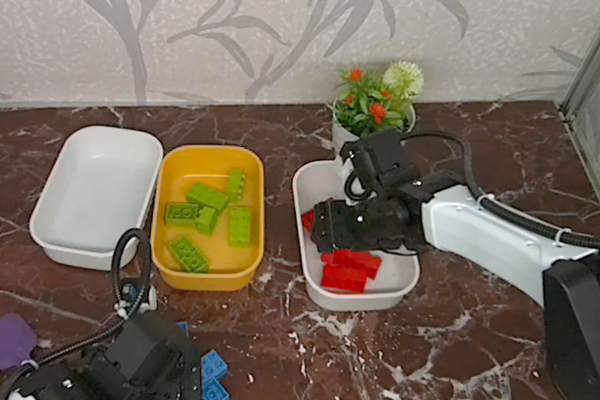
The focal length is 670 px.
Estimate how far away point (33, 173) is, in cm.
114.0
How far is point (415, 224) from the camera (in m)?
0.71
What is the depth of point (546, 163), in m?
1.16
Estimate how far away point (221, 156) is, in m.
1.08
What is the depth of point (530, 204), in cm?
110.2
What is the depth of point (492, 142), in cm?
118.8
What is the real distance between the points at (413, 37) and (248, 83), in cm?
30.0
